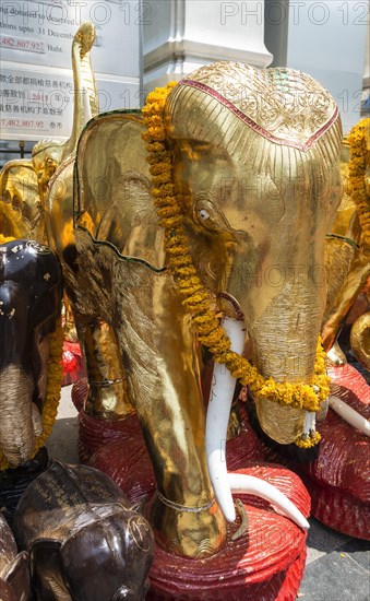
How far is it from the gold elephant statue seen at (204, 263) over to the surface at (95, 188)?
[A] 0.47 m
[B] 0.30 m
[B] 0.30 m
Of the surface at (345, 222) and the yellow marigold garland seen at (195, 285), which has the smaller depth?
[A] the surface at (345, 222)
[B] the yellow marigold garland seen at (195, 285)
[B] the yellow marigold garland seen at (195, 285)
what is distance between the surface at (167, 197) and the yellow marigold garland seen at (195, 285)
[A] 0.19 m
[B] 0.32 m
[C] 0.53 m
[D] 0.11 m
[A] 0.19 m
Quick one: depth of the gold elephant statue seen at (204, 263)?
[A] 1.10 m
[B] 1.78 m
[B] 1.78 m
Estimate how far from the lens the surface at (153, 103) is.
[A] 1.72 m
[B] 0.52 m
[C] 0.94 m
[A] 1.72 m
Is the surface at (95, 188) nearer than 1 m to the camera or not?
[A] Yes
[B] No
[B] No
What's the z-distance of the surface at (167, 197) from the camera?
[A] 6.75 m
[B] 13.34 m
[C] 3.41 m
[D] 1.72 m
[D] 1.72 m
